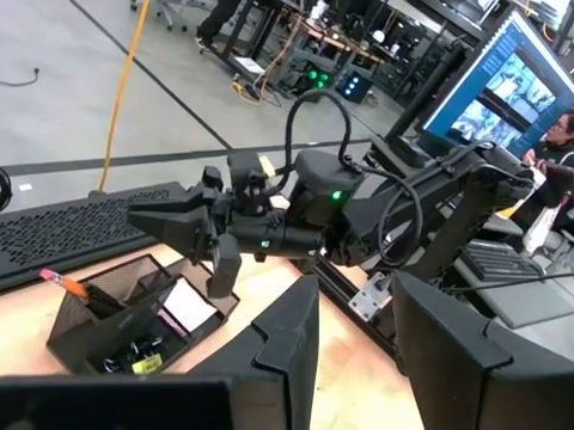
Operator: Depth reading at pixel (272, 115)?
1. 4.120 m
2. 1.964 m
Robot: 1
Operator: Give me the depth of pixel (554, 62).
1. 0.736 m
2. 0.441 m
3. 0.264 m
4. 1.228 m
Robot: 4
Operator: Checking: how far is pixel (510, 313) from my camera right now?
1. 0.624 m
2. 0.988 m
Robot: 2
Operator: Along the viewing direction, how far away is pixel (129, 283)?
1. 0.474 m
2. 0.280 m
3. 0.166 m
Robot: 1
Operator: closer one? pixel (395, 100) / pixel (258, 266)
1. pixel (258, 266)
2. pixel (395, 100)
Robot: 1
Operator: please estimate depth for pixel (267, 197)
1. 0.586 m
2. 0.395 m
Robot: 2
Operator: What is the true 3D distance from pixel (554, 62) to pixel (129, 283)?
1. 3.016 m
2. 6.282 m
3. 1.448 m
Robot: 3
